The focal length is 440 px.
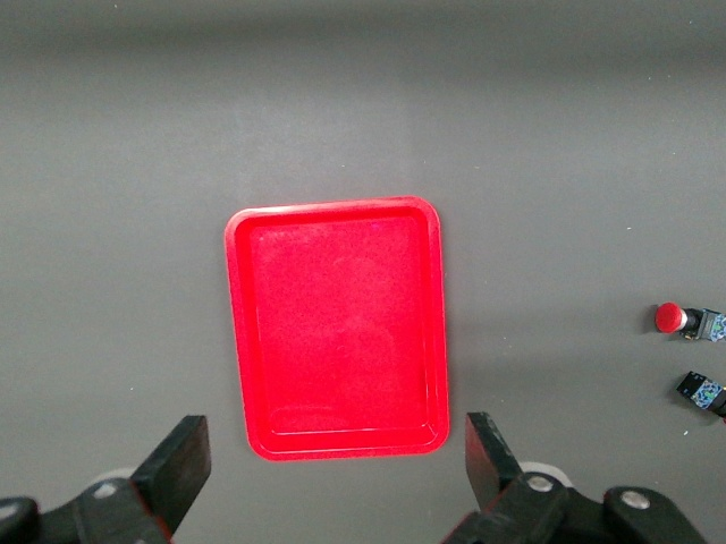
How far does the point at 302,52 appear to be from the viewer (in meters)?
0.538

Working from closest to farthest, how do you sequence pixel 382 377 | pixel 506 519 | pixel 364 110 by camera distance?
pixel 506 519 < pixel 364 110 < pixel 382 377

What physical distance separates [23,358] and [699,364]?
0.917 metres

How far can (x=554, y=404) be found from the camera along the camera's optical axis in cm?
59.1

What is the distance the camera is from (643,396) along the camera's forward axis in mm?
586

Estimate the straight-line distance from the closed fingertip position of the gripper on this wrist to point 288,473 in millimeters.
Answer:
508

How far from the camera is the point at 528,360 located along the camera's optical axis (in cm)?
58.4

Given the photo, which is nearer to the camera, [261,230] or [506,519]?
[506,519]

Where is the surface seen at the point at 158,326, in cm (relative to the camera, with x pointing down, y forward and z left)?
(6.8, 59.1, 28.1)

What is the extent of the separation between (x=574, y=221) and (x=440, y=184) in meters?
0.178

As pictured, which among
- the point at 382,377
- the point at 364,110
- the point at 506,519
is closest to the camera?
the point at 506,519

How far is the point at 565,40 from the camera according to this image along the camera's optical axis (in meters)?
0.528

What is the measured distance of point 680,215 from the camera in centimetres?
55.3

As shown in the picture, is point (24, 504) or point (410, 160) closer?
point (24, 504)

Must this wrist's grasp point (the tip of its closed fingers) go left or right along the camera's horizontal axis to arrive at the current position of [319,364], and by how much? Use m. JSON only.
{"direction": "left", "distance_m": 0.053}

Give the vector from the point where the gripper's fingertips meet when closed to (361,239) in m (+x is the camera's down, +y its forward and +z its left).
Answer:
(-0.110, 0.403, -0.004)

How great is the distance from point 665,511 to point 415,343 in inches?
19.36

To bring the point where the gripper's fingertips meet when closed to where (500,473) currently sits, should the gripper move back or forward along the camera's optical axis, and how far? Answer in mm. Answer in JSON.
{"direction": "back", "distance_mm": 50}

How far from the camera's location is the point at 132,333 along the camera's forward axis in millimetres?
593

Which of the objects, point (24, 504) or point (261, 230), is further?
point (261, 230)

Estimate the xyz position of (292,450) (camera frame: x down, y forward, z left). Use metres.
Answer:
(0.232, 0.585, 0.099)

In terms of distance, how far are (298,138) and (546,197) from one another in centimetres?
32.1

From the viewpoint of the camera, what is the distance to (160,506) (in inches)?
4.60

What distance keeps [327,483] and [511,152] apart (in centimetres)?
50.9

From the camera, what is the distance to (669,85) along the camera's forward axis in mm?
532

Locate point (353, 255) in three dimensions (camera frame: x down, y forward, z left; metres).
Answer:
(-0.028, 0.570, 0.017)
